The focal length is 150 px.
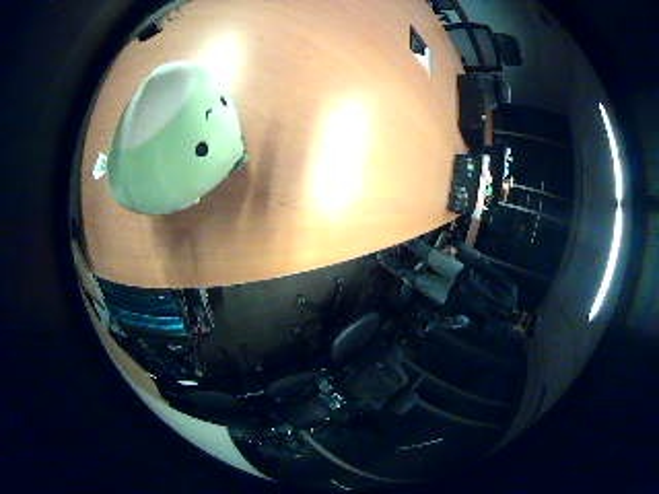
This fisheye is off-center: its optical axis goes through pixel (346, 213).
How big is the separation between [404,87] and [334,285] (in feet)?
5.17

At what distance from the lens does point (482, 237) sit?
115.65 inches

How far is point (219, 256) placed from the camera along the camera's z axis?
165 mm

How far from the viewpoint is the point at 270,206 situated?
201 mm

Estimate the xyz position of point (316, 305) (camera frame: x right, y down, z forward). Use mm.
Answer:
(-305, 942, 1337)

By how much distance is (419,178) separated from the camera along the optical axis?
18.69 inches

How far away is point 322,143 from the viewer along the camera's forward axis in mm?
229

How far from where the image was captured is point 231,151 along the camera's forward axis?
97 millimetres

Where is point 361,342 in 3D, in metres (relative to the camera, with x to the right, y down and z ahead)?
(0.122, 1.146, 1.052)

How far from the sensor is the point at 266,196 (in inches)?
7.64

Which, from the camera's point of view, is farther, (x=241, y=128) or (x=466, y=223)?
(x=466, y=223)

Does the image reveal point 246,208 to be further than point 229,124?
Yes

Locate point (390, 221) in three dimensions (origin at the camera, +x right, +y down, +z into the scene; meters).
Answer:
(0.118, 0.032, 0.413)

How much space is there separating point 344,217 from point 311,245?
0.08 m

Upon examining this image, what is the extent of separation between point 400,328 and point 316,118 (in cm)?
194.9

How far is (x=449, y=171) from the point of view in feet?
2.36

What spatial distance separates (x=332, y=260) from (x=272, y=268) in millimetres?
121

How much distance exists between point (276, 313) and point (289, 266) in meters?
1.26

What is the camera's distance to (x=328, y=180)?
0.25 meters

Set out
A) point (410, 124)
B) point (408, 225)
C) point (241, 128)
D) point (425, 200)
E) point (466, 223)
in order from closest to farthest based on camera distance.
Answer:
point (241, 128)
point (410, 124)
point (408, 225)
point (425, 200)
point (466, 223)

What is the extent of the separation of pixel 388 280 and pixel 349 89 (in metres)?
2.33

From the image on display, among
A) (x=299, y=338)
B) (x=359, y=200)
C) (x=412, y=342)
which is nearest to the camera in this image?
(x=359, y=200)
